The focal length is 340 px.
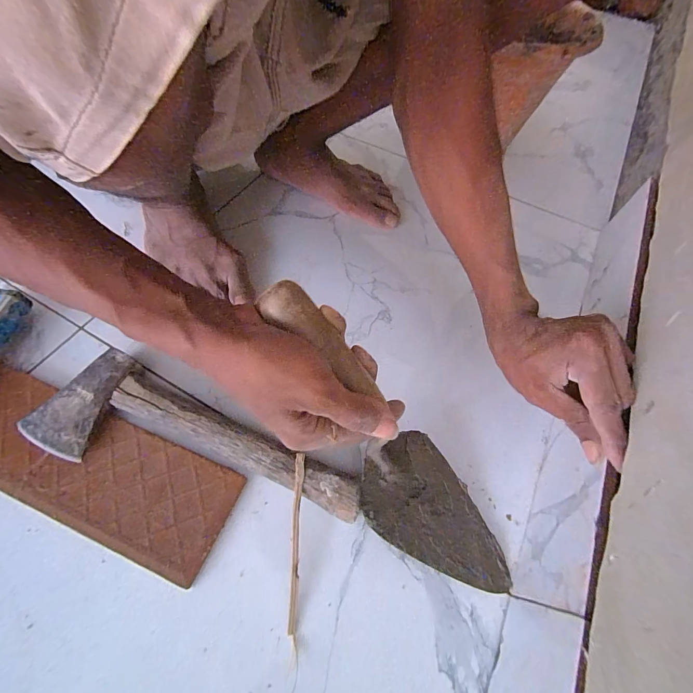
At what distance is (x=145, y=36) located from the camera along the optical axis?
0.098m

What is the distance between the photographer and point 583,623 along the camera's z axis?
196 mm

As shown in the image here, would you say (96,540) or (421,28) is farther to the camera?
(96,540)

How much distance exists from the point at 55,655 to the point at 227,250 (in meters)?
0.379

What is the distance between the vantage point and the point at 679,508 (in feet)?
0.582

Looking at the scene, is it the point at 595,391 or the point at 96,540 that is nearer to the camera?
the point at 595,391

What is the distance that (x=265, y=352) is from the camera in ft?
0.625

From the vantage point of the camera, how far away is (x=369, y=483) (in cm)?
27.1

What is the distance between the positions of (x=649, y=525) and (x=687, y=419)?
0.216ft

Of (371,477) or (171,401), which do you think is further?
(171,401)

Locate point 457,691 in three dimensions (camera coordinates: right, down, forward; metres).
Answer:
(0.081, 0.250, 0.246)

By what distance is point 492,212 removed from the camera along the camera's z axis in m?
0.295

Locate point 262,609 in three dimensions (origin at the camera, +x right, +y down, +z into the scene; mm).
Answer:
(-65, 204, 263)

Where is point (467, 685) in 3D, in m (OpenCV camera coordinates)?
(0.088, 0.247, 0.247)

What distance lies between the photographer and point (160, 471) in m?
0.299

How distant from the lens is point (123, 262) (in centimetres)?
21.5

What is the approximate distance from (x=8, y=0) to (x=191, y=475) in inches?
11.73

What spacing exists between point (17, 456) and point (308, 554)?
0.270 meters

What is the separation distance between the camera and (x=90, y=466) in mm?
295

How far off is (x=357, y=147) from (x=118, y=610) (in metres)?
0.653

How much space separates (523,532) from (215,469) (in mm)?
277
